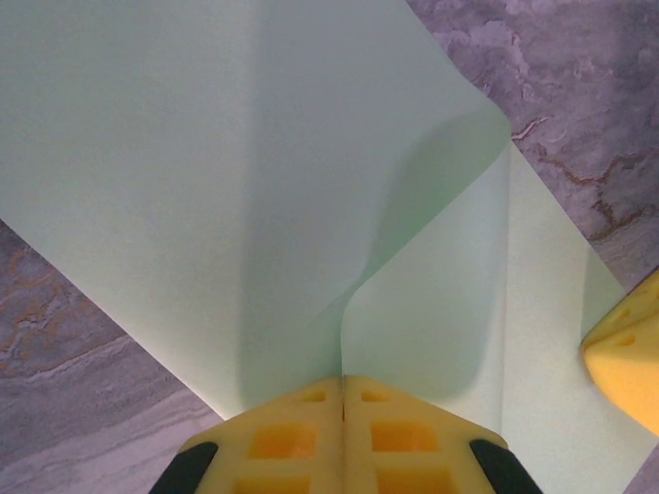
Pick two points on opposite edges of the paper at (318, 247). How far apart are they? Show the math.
Real size ≈ 13.6 cm
Edges: (34, 247), (588, 247)
Apparent size = 588 - 34 = 554 px
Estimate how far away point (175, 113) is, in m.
0.087
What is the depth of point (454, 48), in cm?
10.3
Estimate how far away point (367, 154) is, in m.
0.097
